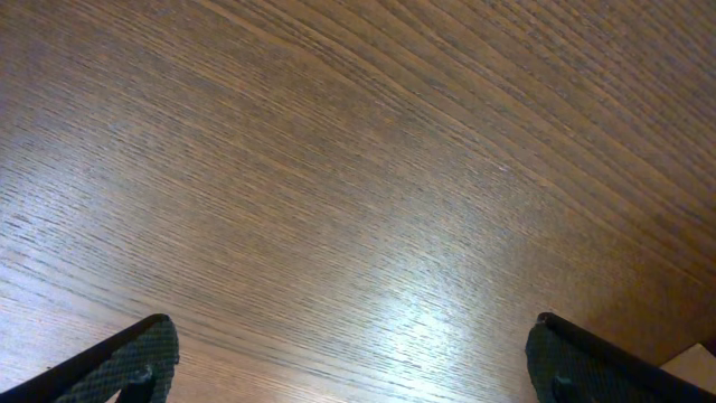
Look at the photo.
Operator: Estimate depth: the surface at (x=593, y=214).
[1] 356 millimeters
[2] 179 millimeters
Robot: 2
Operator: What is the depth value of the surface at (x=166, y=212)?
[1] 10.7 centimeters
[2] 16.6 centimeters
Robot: 2
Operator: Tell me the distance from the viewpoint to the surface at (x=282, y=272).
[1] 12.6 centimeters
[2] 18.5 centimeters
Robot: 2
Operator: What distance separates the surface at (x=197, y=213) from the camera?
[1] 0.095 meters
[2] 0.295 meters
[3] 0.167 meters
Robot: 3
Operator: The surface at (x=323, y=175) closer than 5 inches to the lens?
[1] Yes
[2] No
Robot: 2
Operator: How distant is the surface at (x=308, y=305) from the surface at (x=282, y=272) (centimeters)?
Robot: 2.5 centimeters.
